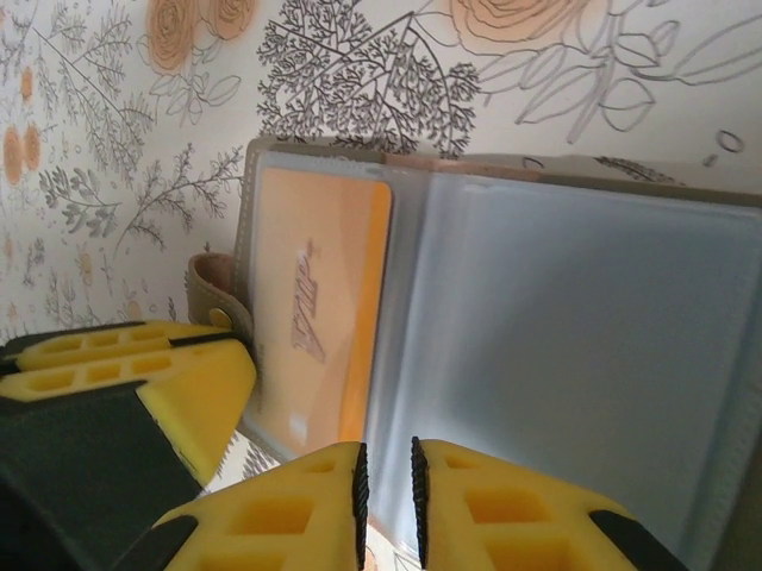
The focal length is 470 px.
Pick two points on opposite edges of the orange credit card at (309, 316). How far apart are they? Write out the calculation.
True size ≈ 8.5 cm
Endpoints: (293, 453), (326, 175)
Size in the image = √((326 - 293)² + (453 - 175)²) = 280 px
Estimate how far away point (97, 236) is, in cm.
23.9
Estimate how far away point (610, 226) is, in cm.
8.7
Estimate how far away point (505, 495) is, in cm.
7.1
